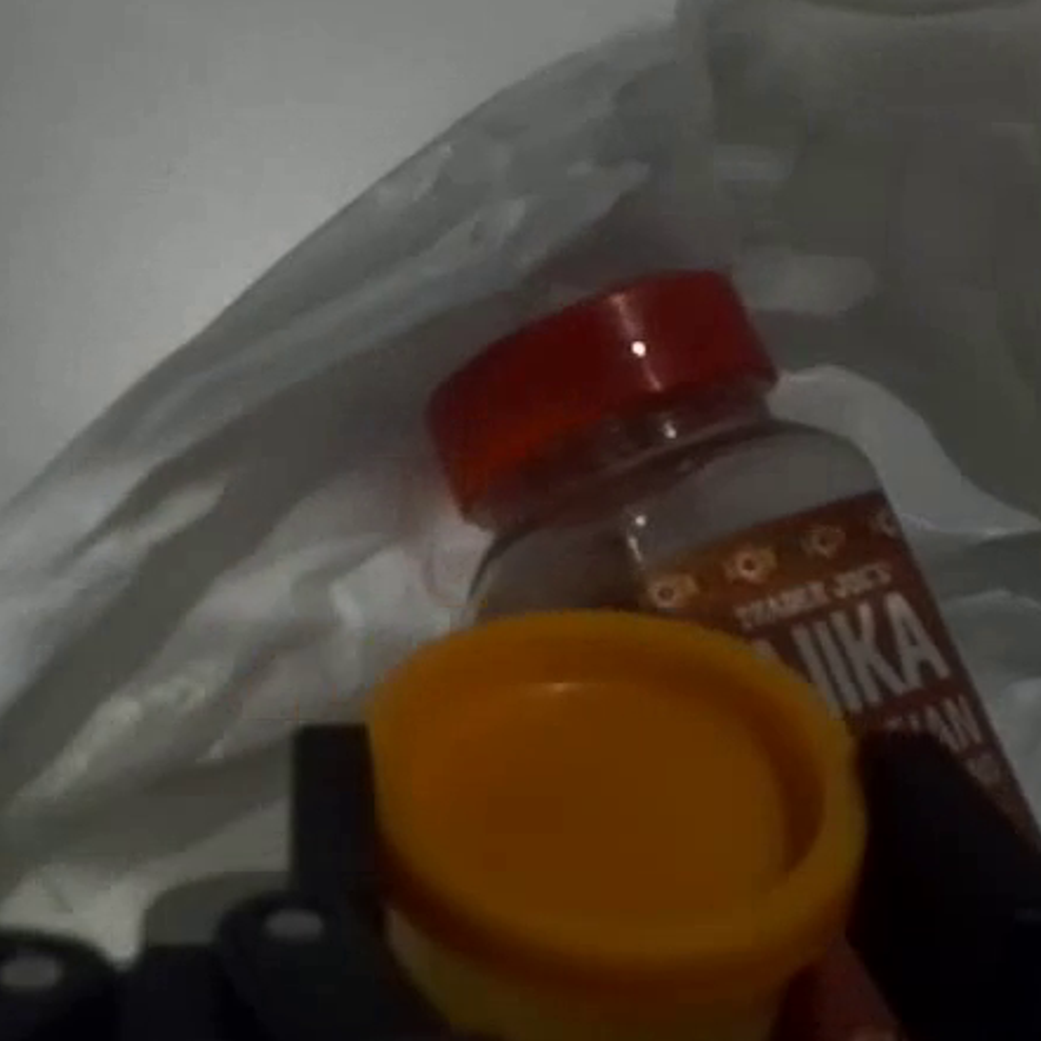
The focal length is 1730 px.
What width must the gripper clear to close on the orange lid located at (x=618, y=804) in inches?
1.7 inches
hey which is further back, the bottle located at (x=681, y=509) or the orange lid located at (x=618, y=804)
the bottle
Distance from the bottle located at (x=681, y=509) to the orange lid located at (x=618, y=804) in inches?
1.7 inches
